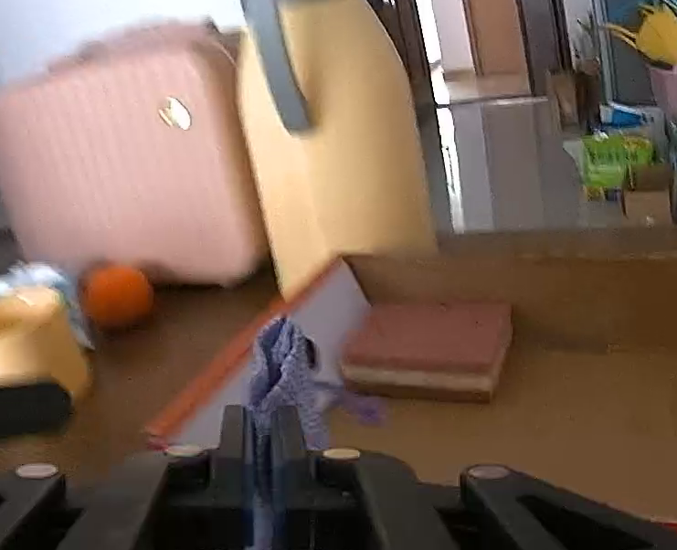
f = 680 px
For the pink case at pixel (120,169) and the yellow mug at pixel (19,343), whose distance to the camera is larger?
The farther one is the pink case.
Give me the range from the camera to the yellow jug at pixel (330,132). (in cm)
Close to 49.3 centimeters.
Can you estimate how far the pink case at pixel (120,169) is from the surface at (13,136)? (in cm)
Roughly 13.7 centimeters in a straight line.
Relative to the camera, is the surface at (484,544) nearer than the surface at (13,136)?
yes
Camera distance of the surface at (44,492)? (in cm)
That's 8.5 centimeters.
